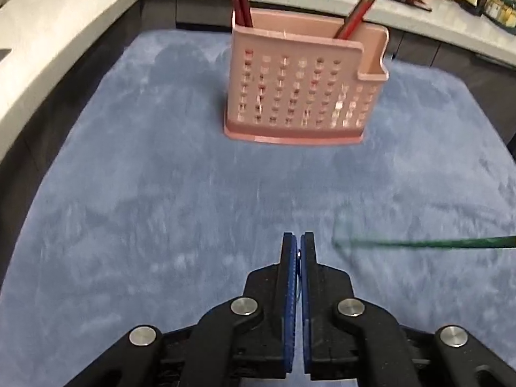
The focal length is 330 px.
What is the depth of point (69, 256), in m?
0.25
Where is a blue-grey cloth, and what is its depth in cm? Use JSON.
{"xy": [153, 215], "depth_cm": 30.6}
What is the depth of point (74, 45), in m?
0.41
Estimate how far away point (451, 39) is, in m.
0.81
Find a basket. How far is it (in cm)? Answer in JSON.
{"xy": [302, 84], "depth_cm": 35.7}
